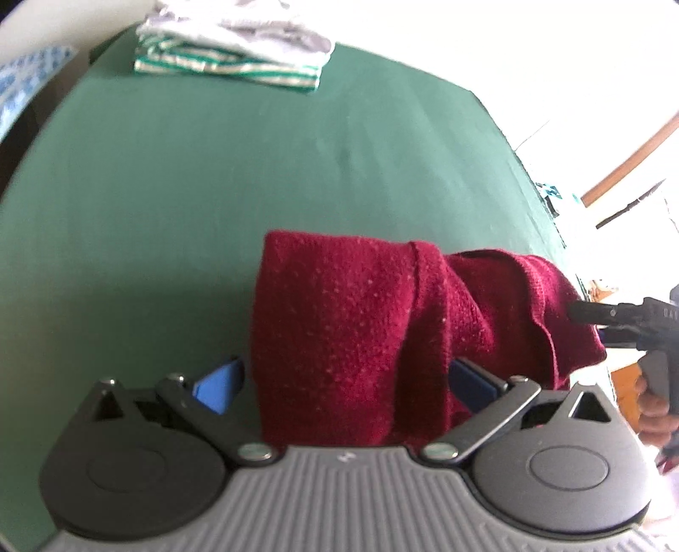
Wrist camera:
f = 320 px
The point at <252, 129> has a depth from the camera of 27.8 centimetres.
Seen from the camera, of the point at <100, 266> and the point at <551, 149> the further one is the point at <551, 149>.
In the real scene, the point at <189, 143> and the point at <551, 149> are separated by 108.6 centimetres, point to point.
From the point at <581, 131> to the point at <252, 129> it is 107.4 centimetres.
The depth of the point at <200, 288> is 19.3 centimetres.
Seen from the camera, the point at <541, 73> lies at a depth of 57.9 centimetres.
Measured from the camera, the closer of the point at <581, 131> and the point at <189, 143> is the point at <189, 143>.
